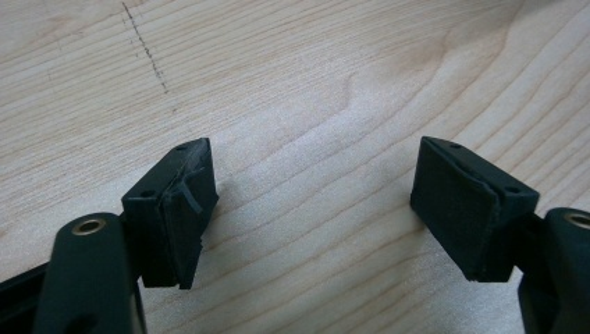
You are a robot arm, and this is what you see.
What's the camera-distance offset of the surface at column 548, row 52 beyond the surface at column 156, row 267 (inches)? 3.0 inches.
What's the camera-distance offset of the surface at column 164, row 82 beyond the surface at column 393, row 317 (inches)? 1.5 inches.
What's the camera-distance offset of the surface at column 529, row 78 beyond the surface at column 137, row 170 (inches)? 0.8 inches.
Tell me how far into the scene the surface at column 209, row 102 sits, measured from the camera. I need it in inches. 5.2 inches.
